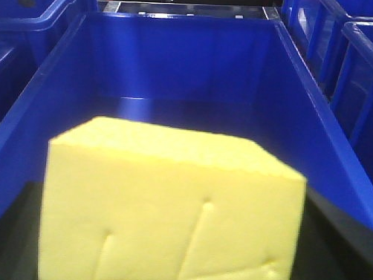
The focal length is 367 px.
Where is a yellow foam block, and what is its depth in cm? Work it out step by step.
Location: (169, 206)
Edges: (42, 206), (303, 206)
Size in the image = 303 - 42 = 261 px
True size ≈ 5.6 cm
Depth = focal length × true size / size in the image = 367 × 5.6 / 261 = 7.9 cm
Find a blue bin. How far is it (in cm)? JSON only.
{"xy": [176, 58], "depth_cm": 68.2}
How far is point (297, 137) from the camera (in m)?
0.47
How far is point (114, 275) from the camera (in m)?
0.08
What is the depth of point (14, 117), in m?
0.39
